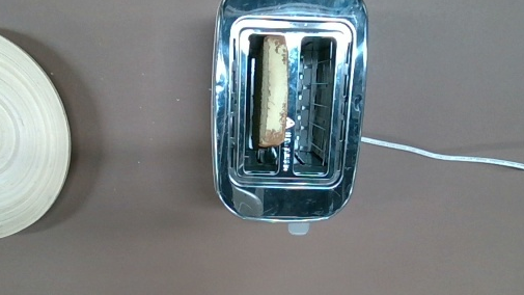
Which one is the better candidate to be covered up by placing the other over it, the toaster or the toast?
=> the toast
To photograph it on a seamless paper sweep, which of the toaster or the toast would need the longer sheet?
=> the toaster
